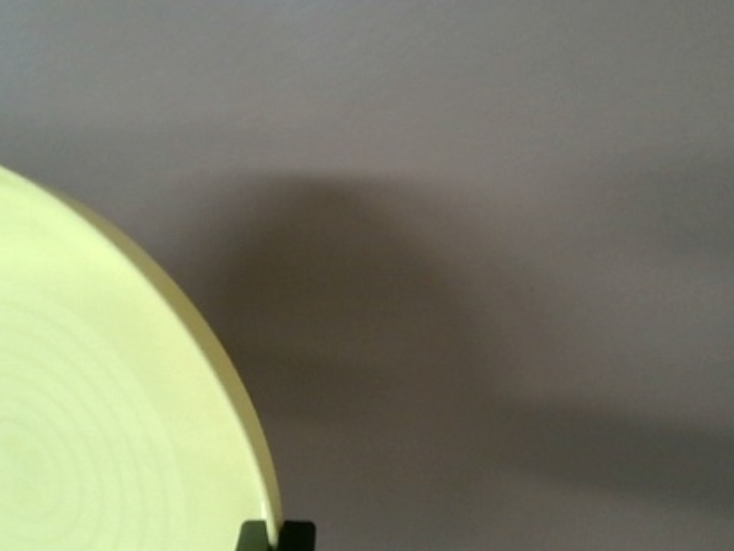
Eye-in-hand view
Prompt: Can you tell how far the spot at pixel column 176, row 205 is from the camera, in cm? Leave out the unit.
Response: 28.1

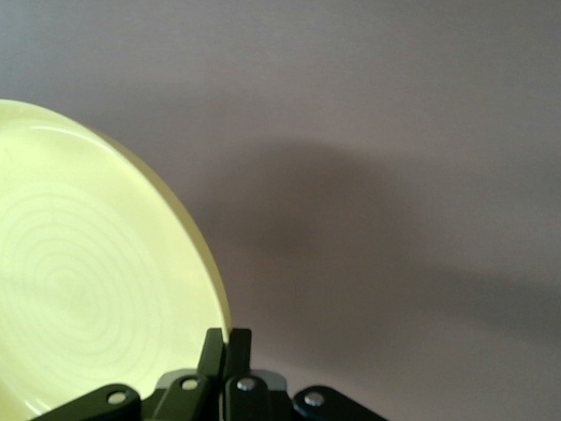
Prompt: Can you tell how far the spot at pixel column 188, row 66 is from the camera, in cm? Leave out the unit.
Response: 32.2

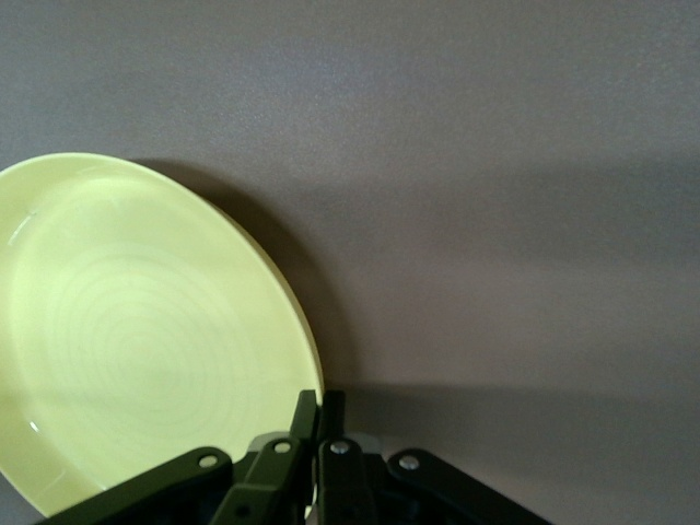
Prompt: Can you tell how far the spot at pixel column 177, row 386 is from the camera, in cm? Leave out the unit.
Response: 18.1

